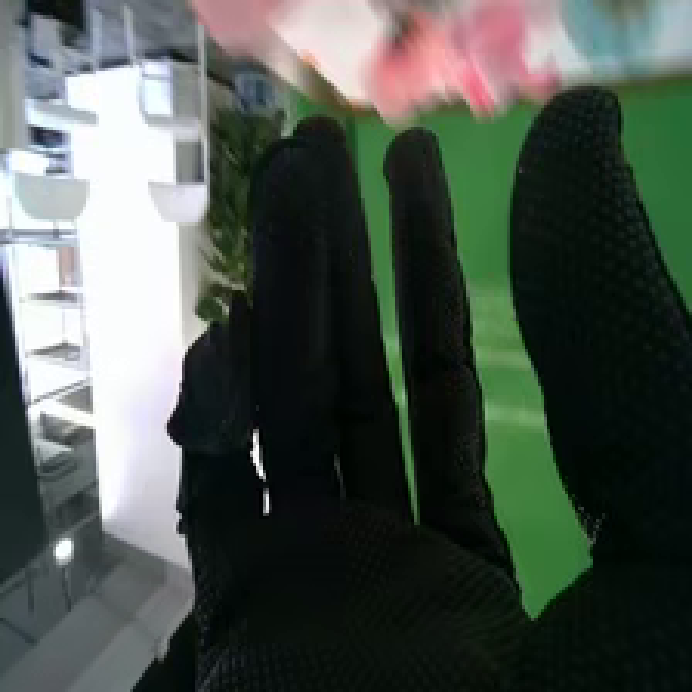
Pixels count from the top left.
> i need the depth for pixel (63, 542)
about 3.10 m
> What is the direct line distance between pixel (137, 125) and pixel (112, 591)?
about 2.11 m
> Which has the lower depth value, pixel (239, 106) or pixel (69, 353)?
pixel (239, 106)
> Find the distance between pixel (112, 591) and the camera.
about 2.85 m
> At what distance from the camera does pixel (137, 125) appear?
about 2.40 m
